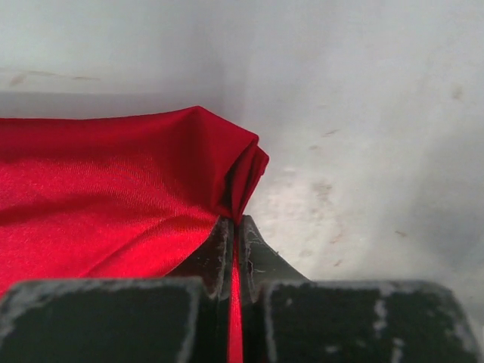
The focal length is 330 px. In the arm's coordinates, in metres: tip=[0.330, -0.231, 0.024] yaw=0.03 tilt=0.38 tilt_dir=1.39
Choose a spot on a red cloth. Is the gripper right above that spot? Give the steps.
Red cloth: pixel (60, 198)
Spot straight below the gripper: (236, 205)
Offset right in the picture ≈ -0.078 m
Offset up in the picture ≈ 0.013 m
Picture right, in the arm's axes = (cos(yaw), sin(yaw)) = (cos(0.03), sin(0.03)) = (1.000, 0.030)
Picture up, in the arm's axes = (-sin(yaw), cos(yaw)) = (-0.030, 1.000)
Move = offset right × picture right + offset up × picture up = -0.078 × (1.000, 0.030) + 0.013 × (-0.030, 1.000) = (-0.078, 0.011) m
Goal = tip + move = (0.330, -0.231) + (-0.078, 0.011) = (0.252, -0.220) m
Length of the move = √((-0.078)² + 0.011²) = 0.079 m
Lined up (within 0.02 m)? 0.079 ≥ 0.02, so no
